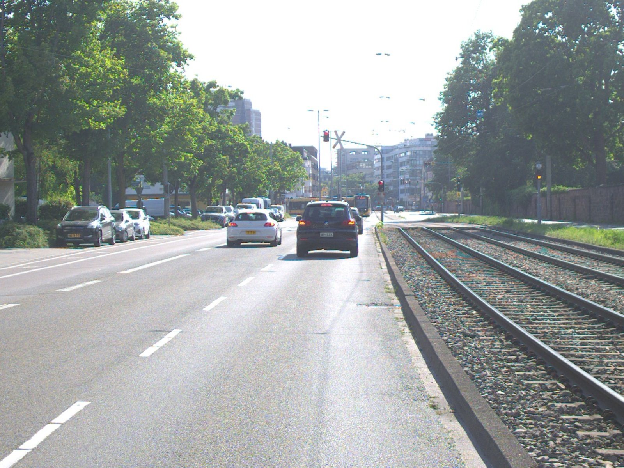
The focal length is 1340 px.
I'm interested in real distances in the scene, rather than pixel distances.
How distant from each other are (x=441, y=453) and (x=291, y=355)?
5.38 m

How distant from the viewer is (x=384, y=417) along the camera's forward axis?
9920 mm

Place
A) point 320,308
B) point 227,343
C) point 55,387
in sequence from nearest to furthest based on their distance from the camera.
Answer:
1. point 55,387
2. point 227,343
3. point 320,308

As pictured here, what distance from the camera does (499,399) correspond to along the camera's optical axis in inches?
408

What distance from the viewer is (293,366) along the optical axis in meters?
12.8

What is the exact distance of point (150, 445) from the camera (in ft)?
28.5

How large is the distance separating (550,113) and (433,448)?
69.6 metres

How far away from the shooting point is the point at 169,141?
77.1 metres

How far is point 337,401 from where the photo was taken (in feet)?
34.6

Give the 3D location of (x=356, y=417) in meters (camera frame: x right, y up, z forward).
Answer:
(0.33, -1.34, 9.86)

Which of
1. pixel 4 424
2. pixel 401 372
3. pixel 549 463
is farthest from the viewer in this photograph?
pixel 401 372

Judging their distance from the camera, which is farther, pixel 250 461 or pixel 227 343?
pixel 227 343

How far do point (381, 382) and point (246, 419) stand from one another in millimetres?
2376

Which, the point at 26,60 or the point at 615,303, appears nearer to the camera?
the point at 615,303

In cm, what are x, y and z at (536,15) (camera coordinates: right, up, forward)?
(1298, 1255, 7740)

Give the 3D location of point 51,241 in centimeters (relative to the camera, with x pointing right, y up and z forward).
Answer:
(-1041, -29, 5343)

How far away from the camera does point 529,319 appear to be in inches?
718

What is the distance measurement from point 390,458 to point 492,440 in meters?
0.77

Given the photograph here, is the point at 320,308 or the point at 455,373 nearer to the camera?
the point at 455,373

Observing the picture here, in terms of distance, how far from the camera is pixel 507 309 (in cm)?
1961

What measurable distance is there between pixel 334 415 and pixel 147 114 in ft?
193

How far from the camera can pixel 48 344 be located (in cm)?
1456

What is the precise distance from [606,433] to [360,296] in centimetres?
1403
